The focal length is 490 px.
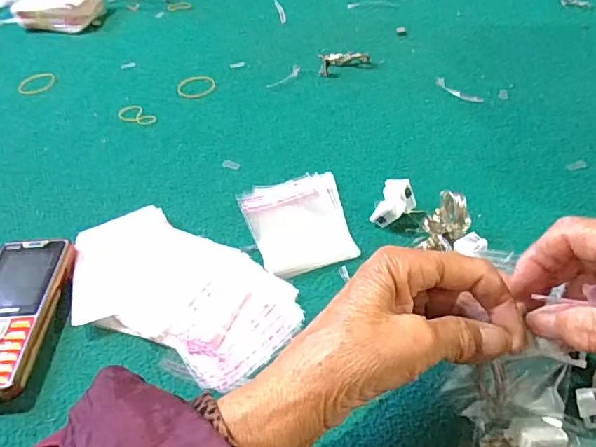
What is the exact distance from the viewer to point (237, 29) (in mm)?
654

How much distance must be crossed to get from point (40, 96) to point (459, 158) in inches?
18.74

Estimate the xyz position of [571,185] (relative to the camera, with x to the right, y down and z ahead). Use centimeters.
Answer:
(22.7, -3.2, 40.8)

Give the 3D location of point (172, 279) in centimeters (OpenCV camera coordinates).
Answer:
(-9.3, 4.1, 36.3)

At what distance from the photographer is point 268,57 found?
1.951 feet

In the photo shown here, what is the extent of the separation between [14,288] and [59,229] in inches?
3.21

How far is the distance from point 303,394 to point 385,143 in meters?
0.308

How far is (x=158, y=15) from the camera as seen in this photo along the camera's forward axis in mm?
707

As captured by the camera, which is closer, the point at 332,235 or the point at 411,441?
the point at 411,441

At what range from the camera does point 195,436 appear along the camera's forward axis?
204mm

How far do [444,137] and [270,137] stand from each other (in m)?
0.168

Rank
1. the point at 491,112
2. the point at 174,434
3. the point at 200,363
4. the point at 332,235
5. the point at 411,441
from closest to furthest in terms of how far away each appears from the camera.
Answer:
the point at 174,434 → the point at 411,441 → the point at 200,363 → the point at 332,235 → the point at 491,112

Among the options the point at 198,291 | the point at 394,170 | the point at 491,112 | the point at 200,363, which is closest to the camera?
the point at 200,363

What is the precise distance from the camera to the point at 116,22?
0.703 meters

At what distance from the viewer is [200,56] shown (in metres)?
0.615

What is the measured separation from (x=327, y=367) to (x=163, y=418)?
2.93 inches

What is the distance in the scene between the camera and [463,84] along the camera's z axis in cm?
52.6

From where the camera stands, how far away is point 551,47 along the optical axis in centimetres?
56.4

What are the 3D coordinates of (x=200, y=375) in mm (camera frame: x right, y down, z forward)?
(-62, 96, 310)

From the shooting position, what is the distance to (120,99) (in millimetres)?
558

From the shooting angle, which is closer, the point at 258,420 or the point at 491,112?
the point at 258,420

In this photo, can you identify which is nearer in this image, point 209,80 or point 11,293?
point 11,293

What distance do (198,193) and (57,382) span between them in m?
0.188
